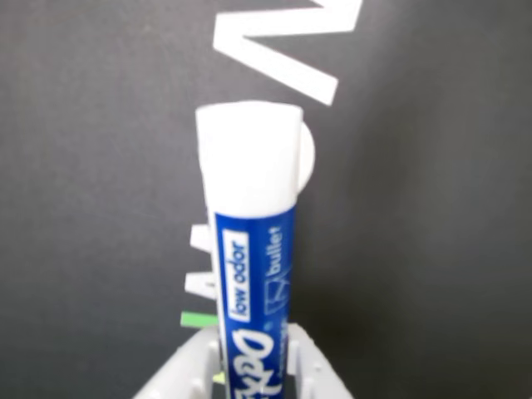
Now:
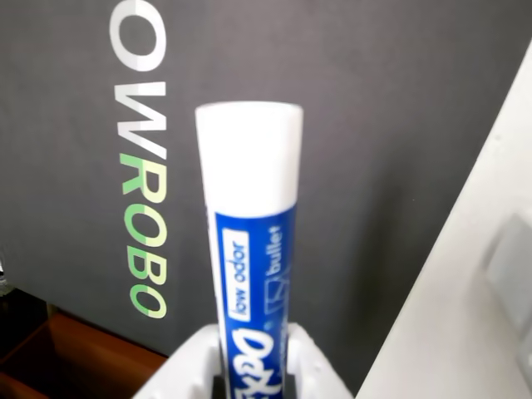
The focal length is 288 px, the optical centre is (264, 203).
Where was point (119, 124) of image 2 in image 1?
[185, 278]
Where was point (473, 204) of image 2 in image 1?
out of view
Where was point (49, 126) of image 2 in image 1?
[25, 285]
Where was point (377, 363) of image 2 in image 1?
out of view
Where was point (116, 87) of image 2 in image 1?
[190, 229]
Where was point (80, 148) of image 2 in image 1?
[94, 313]
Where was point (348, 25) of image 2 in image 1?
out of view
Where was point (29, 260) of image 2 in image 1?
out of view
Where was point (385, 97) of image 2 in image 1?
out of view
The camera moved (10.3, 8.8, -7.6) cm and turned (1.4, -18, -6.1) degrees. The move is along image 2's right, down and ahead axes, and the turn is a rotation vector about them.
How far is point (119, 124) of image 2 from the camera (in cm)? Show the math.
Same point in image 1: (185, 278)
Lens distortion: small
With the camera's turn undone = (185, 278) rotated by (-1.4, 18, 6.1) degrees = (269, 279)
Shift in y = 279 - 124 = 155 px
Pixels from centre = 279 - 203 = 76 px
Depth = (focal length × move down - pixels from centre × move ahead) / shift = (288 × 8.8 - 76 × (-7.6)) / 155 = (2534.4 - (-577.6)) / 155 = 3112 / 155 = 20.1 cm
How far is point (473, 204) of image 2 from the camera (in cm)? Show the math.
Same point in image 1: out of view, so can't triangulate
Depth by eye ≈ 15.4 cm
